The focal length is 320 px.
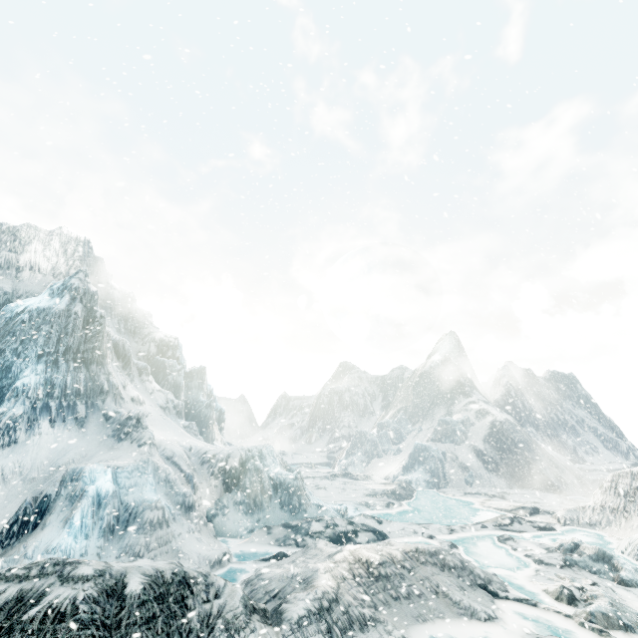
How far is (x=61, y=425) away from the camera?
21.6 meters

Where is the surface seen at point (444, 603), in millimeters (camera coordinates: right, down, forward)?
(5043, 11473, 12859)

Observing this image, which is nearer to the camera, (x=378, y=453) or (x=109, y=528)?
(x=109, y=528)

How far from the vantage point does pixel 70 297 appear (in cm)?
2664

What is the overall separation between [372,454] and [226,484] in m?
40.7

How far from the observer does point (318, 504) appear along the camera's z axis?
25.7 metres

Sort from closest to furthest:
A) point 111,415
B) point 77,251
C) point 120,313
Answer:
1. point 111,415
2. point 77,251
3. point 120,313

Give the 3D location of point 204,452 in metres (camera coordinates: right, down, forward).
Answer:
(-9.31, 10.86, 26.03)

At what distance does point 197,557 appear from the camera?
15.4 meters

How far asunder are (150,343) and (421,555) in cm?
3921

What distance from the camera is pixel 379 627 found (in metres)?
10.9

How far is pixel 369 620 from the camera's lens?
11.0m

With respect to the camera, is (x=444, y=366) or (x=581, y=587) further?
(x=444, y=366)

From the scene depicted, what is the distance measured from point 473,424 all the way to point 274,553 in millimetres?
50670

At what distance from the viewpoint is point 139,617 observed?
26.1 feet

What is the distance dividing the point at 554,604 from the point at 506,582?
2.54 meters

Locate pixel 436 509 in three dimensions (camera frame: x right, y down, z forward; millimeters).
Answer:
(12025, 19599, 32750)

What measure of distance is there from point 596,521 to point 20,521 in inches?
1567

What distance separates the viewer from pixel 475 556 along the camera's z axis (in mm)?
19781

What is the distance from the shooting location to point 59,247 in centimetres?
3712

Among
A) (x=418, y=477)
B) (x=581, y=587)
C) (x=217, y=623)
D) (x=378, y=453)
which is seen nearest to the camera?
(x=217, y=623)

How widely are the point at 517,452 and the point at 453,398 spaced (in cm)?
1976

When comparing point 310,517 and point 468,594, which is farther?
point 310,517
